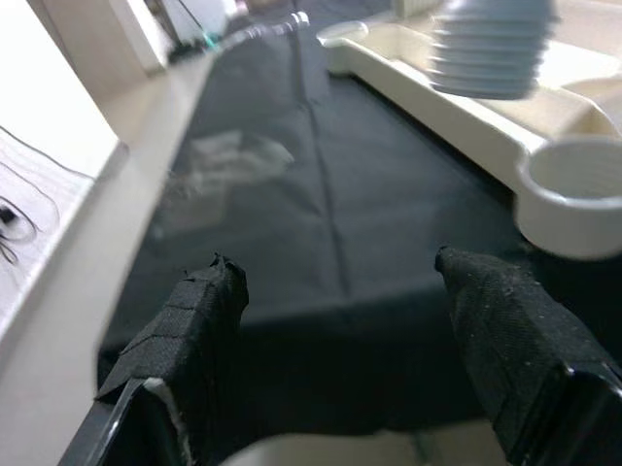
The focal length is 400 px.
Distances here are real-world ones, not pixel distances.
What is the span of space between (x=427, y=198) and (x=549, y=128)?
86mm

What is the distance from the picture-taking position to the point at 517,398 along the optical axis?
7.0 cm

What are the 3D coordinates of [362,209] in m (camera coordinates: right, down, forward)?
(0.032, -0.018, 0.277)

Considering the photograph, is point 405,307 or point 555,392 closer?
point 555,392

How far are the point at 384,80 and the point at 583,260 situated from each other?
248mm

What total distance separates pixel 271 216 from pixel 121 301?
4.63 inches

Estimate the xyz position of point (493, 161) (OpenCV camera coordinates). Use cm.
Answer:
(11.2, -4.8, 25.4)

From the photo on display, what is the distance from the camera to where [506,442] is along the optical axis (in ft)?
0.24

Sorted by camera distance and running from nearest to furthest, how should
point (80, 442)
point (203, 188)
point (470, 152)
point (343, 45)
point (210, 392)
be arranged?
point (80, 442) < point (210, 392) < point (470, 152) < point (203, 188) < point (343, 45)

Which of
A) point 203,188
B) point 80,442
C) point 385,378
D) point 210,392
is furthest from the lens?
point 203,188

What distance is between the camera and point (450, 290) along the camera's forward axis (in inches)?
3.92

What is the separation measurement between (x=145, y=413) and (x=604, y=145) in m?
0.23

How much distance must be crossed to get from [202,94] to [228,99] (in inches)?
2.40

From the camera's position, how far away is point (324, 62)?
0.51 metres

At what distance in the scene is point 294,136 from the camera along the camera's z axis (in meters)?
0.38

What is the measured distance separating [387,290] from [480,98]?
118 millimetres

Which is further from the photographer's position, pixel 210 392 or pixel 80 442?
pixel 210 392

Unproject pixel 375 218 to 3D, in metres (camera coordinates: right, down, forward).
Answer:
(0.039, -0.011, 0.266)

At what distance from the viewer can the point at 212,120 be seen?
18.14 inches

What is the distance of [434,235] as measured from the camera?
242 millimetres

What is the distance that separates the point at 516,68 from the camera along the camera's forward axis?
20.0 cm

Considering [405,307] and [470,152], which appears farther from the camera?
[470,152]

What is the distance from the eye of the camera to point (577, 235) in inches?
7.56
